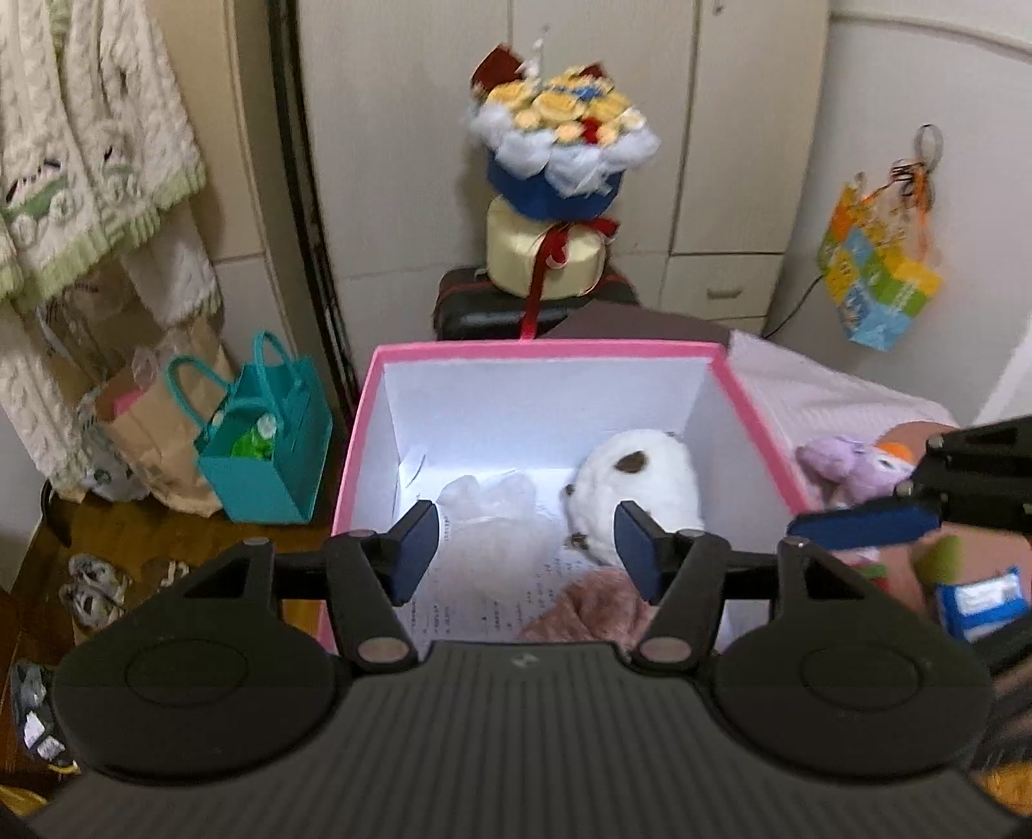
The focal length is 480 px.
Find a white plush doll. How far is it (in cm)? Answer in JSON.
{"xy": [643, 467], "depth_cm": 25.6}
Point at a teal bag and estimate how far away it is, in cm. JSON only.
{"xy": [277, 490], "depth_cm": 76.4}
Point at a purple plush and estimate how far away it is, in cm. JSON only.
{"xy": [865, 473], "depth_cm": 27.8}
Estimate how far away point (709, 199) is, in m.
0.930
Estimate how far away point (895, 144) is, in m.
0.629
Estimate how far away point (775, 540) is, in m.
0.211
